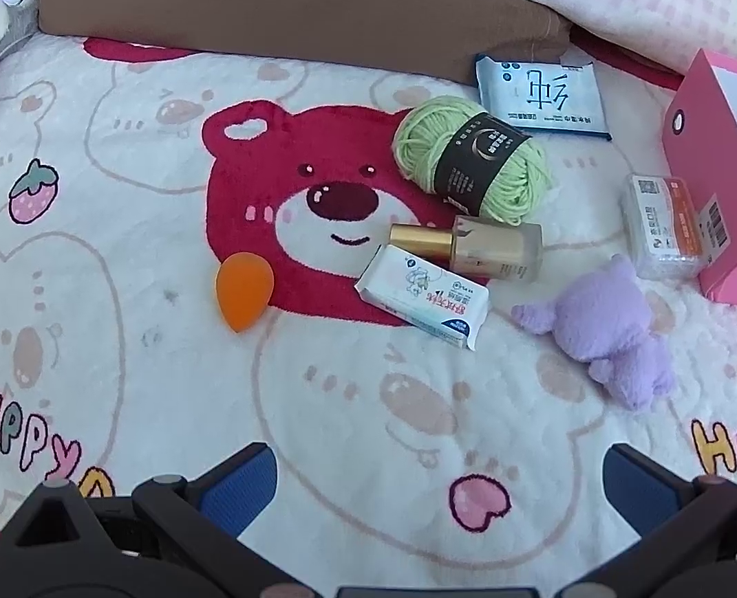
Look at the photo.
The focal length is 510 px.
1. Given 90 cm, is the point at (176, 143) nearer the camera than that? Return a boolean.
True
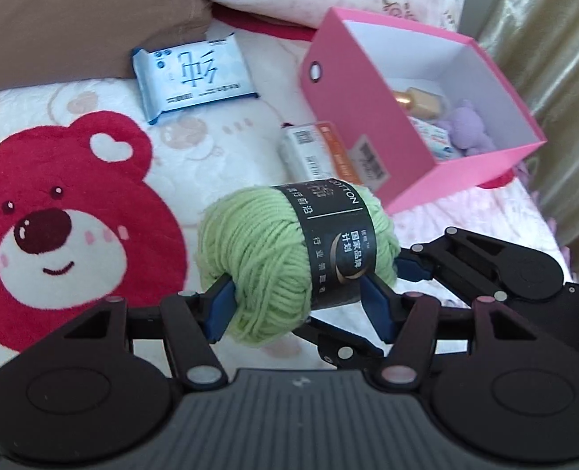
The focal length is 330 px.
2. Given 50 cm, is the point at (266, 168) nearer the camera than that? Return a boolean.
True
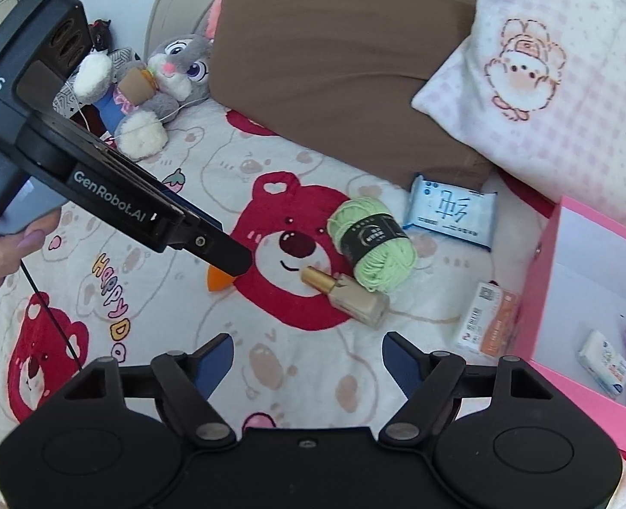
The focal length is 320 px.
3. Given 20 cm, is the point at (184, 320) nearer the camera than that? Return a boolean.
False
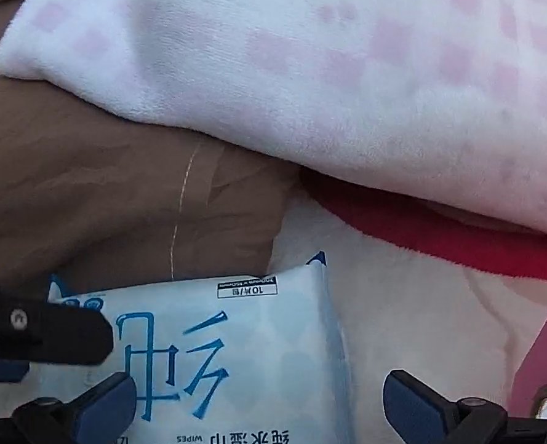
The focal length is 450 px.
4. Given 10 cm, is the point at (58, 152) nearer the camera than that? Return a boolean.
False
